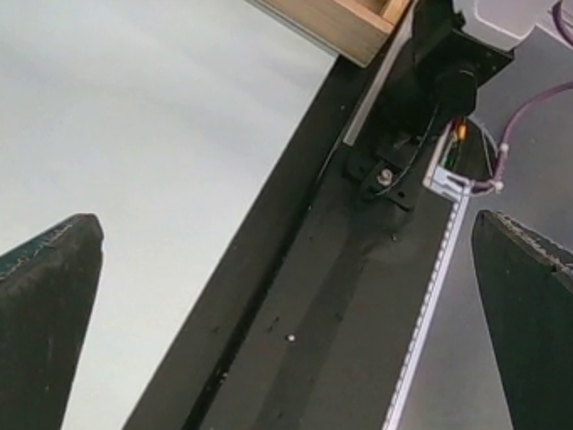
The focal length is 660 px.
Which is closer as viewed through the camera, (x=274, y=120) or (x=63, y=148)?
(x=63, y=148)

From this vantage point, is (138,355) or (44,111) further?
(44,111)

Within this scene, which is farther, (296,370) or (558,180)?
(558,180)

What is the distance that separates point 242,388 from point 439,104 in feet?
0.926

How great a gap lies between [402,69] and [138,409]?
1.181ft

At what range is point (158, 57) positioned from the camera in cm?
56.8

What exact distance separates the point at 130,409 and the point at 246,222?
0.165 metres

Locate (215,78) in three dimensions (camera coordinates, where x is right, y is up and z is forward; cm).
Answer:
(-6.3, 12.3, 58.1)

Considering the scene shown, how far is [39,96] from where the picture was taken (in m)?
0.512

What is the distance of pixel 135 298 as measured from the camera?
474mm

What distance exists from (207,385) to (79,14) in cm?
33.0

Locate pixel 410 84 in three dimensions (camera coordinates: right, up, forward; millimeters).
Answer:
(109, 115, 567)

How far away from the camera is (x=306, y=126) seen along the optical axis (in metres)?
0.595

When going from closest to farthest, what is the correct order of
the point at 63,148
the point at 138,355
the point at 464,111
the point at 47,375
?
1. the point at 47,375
2. the point at 138,355
3. the point at 63,148
4. the point at 464,111

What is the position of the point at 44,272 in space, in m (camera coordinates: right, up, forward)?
(-0.042, -0.010, 0.116)

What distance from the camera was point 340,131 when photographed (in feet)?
1.993

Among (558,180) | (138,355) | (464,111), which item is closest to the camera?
(138,355)

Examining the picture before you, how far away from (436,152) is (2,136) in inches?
14.91

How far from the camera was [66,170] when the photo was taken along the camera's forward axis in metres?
0.494

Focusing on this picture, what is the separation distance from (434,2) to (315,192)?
0.612 ft

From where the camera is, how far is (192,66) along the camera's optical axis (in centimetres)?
57.7

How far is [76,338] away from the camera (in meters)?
0.135

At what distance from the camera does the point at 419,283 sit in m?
0.555
